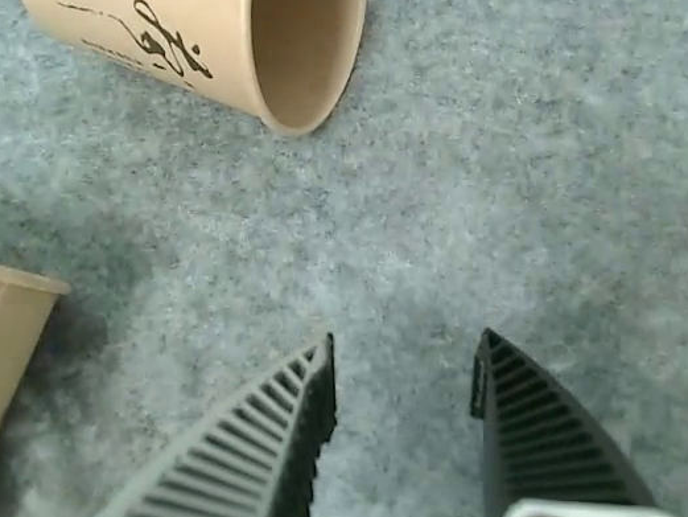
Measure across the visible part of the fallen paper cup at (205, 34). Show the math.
Physical size ≈ 9.5 cm
Endpoints: (52, 34), (361, 34)
Apparent size = 361 − 52 = 309 px
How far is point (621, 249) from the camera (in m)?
0.184
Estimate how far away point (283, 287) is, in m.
0.181
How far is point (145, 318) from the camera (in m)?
0.179
